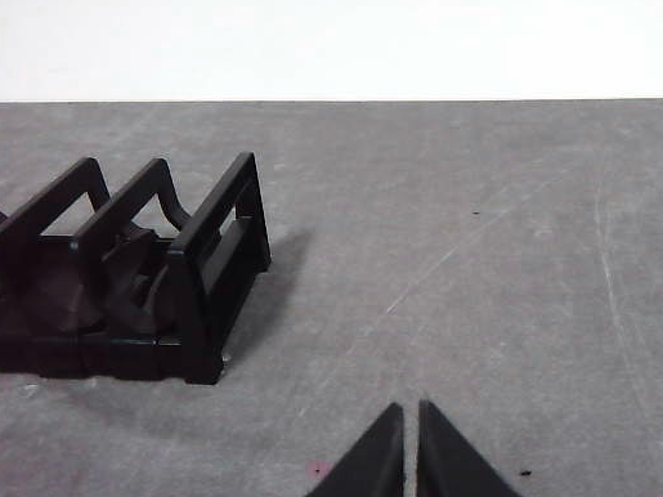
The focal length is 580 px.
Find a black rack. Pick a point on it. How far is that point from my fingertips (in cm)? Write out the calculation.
Where the fingertips would meet: at (412, 422), depth ≈ 12.3 cm
Black rack: at (112, 298), depth ≈ 28.4 cm
Ahead = object depth - fingertip depth = 28.4 - 12.3 = 16.1 cm
Right of the fingertips ≈ -14.5 cm
Down from the fingertips ≈ -2.2 cm
Total distance = sqrt(ahead^2 + right^2 + down^2) = sqrt(16.1^2 + (-14.5)^2 + (-2.2)^2) = 21.8 cm
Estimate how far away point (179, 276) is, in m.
0.263
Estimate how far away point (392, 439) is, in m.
0.102
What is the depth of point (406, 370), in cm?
30.3
